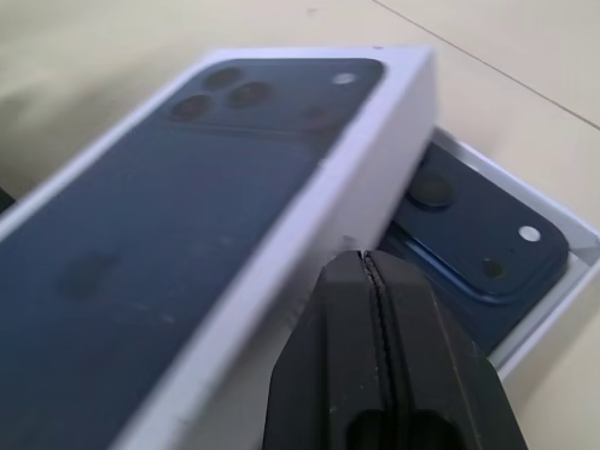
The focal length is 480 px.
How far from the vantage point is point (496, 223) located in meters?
0.156

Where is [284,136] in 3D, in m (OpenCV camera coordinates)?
(-0.004, -0.023, 0.125)

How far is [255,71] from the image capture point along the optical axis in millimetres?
164

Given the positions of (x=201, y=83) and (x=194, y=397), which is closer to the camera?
(x=194, y=397)

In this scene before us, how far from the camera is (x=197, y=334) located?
86 mm

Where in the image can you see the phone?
[472,229]

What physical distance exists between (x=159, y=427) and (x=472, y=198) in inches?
4.95

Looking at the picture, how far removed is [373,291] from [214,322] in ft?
0.100

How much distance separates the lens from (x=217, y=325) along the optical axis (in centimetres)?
8.6

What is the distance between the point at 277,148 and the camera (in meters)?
0.122

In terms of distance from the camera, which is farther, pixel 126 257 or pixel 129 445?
pixel 126 257

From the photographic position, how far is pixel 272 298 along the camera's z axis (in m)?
0.089

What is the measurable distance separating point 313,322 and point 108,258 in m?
0.059

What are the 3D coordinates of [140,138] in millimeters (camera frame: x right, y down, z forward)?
(-49, -27, 149)

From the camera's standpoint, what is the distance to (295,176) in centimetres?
11.1

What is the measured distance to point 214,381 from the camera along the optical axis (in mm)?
79

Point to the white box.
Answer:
[571, 262]

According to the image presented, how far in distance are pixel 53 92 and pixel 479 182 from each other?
22.7cm

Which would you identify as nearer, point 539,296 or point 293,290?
point 293,290
